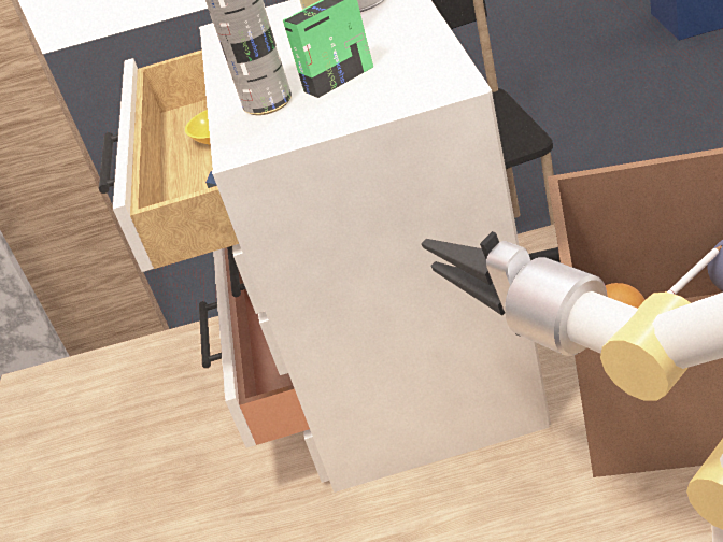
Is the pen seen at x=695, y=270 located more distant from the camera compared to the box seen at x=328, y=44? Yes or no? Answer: Yes
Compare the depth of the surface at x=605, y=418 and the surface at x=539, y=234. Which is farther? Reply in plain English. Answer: The surface at x=539, y=234 is further.
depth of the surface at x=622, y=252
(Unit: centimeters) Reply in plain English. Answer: Estimated at 128.8 centimetres.
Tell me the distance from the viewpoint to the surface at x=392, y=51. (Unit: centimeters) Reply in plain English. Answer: Somewhere near 107.1 centimetres.
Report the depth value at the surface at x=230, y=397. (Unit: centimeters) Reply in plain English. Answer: Approximately 111.4 centimetres.
